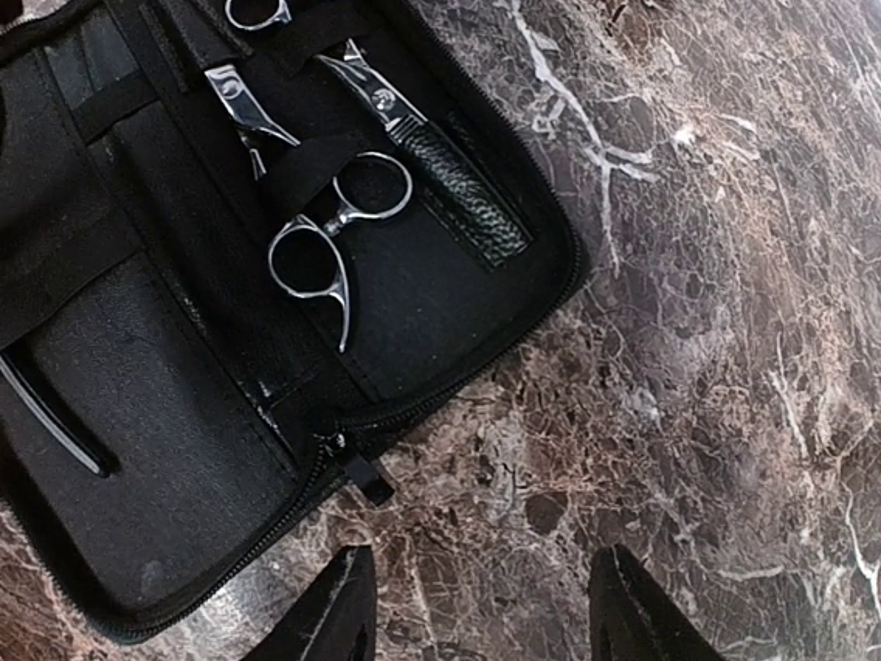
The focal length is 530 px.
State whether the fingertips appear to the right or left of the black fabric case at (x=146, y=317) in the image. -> Right
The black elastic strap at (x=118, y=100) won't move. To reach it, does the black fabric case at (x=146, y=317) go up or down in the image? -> Up
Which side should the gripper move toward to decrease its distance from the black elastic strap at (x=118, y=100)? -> Left
